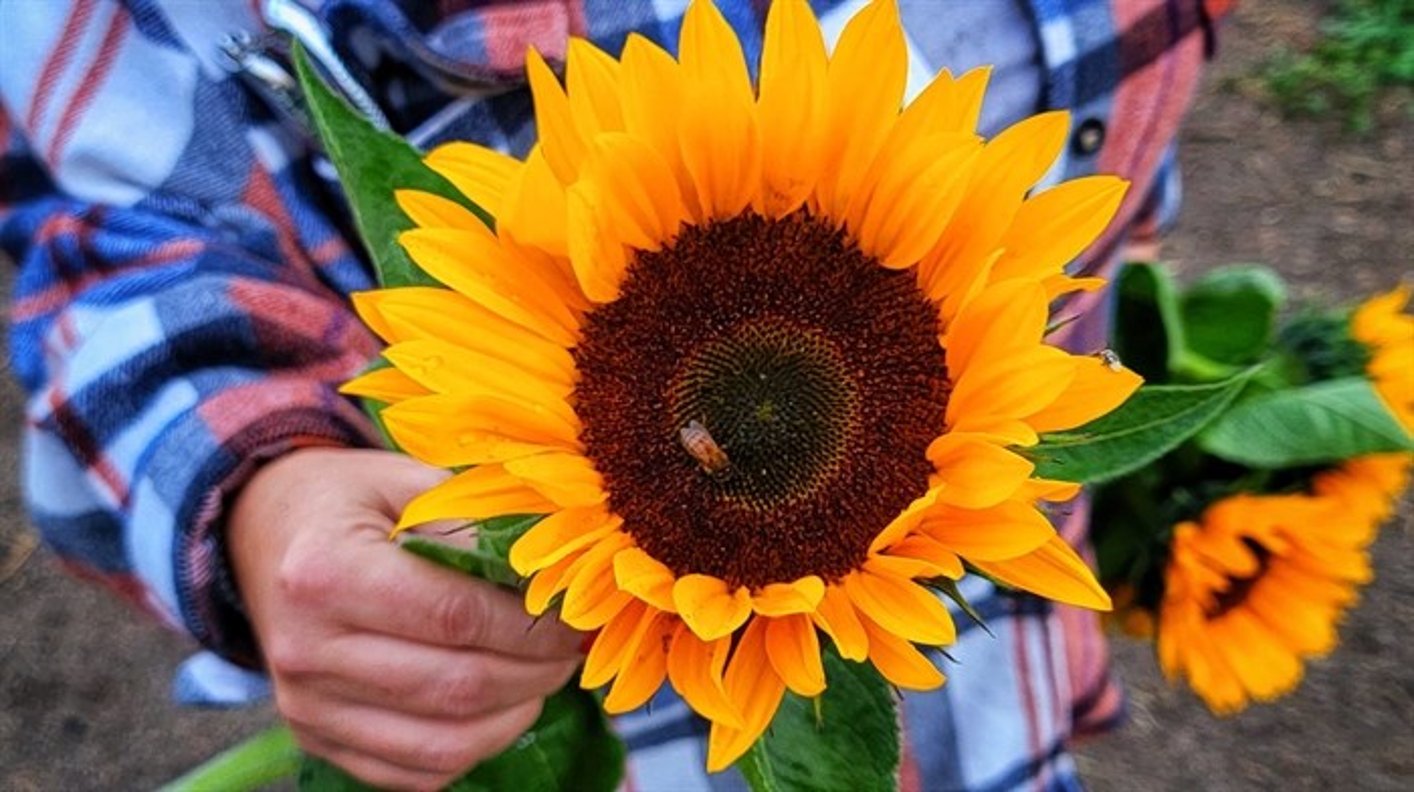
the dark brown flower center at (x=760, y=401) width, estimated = 7.8 cm
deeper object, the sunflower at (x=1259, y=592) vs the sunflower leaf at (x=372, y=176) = The sunflower
